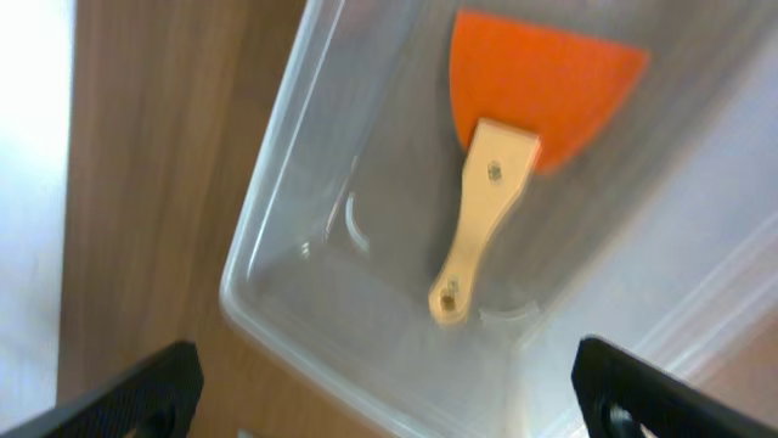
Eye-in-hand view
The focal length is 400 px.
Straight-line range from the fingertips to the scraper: 17.4 cm.
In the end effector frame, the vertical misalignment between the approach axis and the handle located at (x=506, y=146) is 1.3 cm up.
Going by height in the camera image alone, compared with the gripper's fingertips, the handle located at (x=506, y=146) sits higher.
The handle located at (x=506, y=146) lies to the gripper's right.
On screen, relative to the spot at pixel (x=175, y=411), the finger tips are higher.
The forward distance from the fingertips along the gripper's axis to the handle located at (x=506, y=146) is 14.1 cm.
